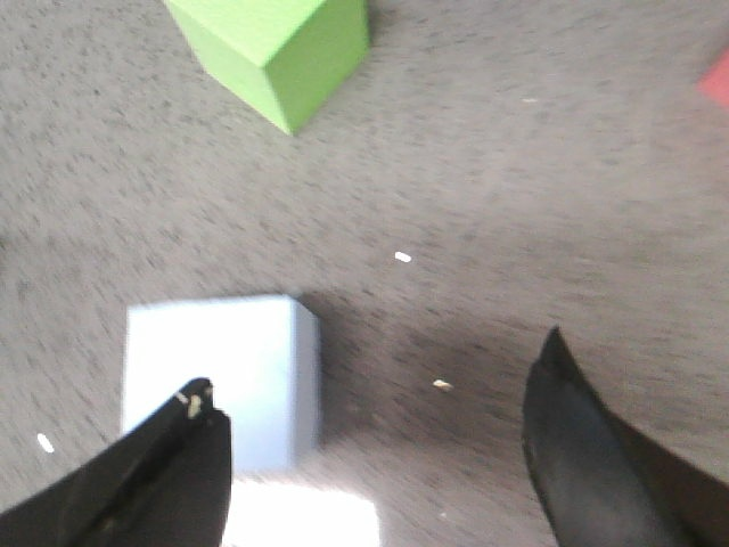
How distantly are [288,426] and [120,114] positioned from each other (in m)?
0.192

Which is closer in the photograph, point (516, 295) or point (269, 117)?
point (516, 295)

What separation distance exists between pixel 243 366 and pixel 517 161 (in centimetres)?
16.2

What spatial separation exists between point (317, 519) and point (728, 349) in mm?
192

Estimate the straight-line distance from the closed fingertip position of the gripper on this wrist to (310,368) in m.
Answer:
0.121

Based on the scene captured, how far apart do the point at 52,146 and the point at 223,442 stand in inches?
9.36

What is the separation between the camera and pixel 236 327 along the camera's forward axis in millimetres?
199

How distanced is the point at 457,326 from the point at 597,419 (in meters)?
0.165

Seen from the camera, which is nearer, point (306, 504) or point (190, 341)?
point (190, 341)

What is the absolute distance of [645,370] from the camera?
24.5cm

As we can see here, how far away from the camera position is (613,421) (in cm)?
9.0

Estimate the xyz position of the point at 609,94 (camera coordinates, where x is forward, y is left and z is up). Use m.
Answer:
(0.275, -0.121, 0.081)

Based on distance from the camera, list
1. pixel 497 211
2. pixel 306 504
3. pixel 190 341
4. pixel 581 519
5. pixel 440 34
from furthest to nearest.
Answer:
pixel 440 34 > pixel 497 211 > pixel 306 504 > pixel 190 341 > pixel 581 519

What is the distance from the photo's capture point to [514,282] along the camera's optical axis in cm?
25.8

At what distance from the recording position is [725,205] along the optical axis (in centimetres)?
26.0

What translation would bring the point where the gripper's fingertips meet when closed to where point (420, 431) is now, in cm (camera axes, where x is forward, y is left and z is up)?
(12.8, -2.3, -4.2)

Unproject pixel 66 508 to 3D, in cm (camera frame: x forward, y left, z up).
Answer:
(7.0, 3.7, -3.1)

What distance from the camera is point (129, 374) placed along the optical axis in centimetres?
19.8

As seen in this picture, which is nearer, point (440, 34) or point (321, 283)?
point (321, 283)

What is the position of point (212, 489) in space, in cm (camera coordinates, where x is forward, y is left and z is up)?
(10.6, 2.8, -4.3)

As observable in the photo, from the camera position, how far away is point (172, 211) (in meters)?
0.276

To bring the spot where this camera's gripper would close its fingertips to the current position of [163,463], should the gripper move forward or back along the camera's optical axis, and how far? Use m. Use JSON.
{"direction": "back", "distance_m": 0.031}

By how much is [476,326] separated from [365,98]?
0.413 feet

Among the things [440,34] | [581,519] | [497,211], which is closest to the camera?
[581,519]

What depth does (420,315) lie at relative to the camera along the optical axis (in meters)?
0.256

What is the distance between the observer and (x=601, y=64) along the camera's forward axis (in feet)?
0.916

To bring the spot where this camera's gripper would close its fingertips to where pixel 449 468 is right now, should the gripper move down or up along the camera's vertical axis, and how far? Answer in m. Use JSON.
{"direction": "down", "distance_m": 0.057}
